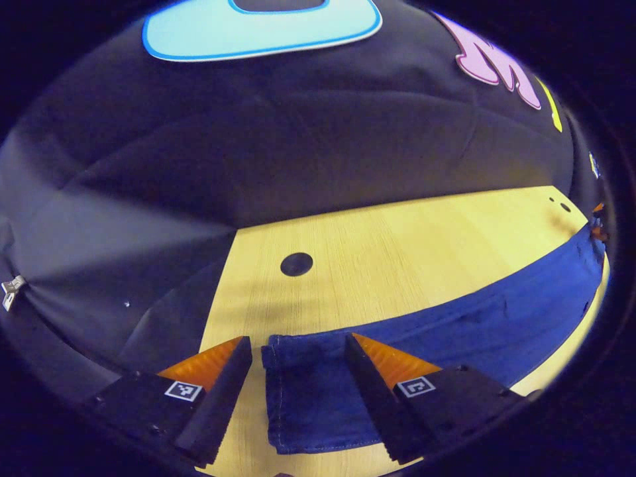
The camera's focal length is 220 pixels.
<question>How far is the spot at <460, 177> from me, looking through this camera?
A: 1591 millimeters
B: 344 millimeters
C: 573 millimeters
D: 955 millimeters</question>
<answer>B</answer>
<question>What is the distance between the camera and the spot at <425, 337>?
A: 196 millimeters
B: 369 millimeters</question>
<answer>A</answer>
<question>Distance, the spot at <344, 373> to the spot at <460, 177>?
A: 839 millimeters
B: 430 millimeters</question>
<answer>B</answer>
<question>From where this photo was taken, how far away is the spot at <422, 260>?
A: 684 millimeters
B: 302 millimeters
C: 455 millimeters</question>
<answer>B</answer>
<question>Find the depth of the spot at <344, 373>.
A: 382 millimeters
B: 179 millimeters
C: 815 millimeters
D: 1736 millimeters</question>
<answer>B</answer>
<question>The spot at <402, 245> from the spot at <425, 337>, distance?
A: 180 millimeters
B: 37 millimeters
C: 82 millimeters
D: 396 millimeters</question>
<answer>A</answer>
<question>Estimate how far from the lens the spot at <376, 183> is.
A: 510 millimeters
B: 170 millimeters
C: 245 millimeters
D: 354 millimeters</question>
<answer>D</answer>
